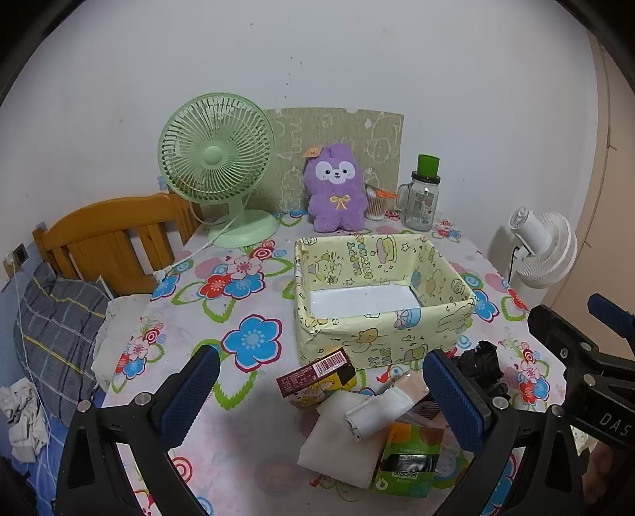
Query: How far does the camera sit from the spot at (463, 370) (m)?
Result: 0.21 m
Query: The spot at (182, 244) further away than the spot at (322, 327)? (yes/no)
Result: Yes
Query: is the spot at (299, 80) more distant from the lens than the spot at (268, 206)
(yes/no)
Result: No
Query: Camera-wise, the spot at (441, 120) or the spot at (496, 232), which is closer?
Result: The spot at (441, 120)
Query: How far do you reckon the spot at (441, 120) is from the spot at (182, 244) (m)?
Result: 0.85 m
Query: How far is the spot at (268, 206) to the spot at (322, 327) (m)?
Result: 0.52 m
